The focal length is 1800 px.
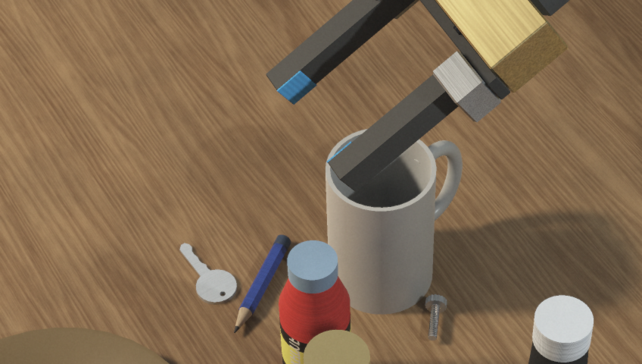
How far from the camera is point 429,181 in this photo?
1143mm

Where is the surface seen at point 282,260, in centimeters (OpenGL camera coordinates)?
(-2.7, -5.4, -124.2)

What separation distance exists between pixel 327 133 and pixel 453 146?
0.152m

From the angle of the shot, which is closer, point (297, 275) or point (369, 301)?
point (297, 275)

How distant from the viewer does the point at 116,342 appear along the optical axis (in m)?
1.177

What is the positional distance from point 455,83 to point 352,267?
36.1cm

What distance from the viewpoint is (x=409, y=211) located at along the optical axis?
113.5cm

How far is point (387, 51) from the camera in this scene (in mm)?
1371

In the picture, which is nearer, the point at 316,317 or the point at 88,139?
the point at 316,317

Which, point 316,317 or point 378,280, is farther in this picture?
point 378,280

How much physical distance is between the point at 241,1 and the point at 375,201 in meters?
0.261

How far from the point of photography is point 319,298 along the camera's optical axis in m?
1.074

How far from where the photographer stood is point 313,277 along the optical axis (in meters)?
1.060

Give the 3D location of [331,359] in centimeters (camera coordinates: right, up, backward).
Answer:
(0.5, -8.0, -80.8)

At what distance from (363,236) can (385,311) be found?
7.9 centimetres

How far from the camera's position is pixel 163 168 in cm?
129.9

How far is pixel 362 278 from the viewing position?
118.4 centimetres
